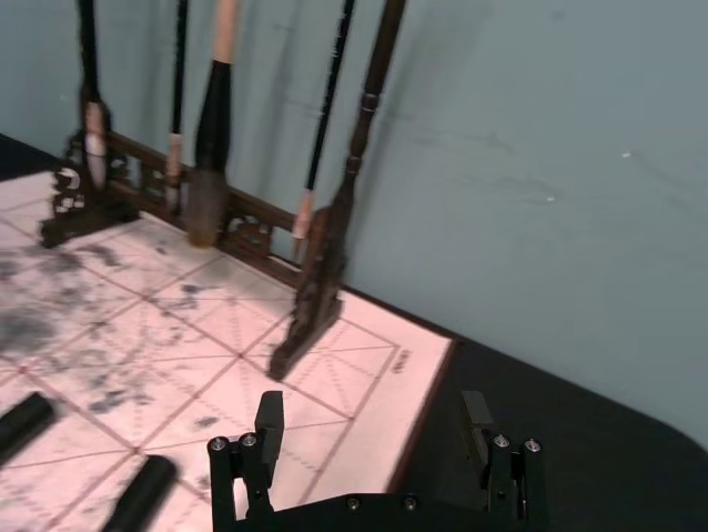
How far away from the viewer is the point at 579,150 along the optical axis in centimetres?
34.8

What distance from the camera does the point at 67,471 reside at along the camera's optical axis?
0.776 ft

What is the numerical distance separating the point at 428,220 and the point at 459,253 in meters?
0.04

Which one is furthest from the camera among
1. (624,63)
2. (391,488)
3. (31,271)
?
(31,271)

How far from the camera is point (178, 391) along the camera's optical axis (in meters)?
0.30

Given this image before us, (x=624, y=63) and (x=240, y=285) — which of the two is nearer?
(x=624, y=63)

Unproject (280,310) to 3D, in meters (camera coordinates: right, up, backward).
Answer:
(-0.067, -0.040, -0.397)

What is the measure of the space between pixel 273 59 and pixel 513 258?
0.29 m

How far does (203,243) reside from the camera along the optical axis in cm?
34.5

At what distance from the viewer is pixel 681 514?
1.018 ft

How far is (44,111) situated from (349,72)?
15.66 inches

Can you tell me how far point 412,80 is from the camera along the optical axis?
1.218ft

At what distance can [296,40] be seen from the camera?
39.3 cm

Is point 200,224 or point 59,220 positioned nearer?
point 200,224

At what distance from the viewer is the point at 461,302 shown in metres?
0.43

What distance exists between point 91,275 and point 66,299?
0.114 feet

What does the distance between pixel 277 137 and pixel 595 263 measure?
0.32 m

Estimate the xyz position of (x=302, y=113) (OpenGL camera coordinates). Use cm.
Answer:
(-4.9, 14.6, -41.9)

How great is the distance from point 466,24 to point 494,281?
221mm

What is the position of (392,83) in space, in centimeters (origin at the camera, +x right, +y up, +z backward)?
(3.3, 15.8, -37.8)

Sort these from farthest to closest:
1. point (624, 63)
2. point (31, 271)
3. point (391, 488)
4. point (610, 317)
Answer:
point (610, 317), point (31, 271), point (624, 63), point (391, 488)

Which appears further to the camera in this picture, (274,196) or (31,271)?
(274,196)

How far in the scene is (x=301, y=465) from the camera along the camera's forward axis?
273 millimetres
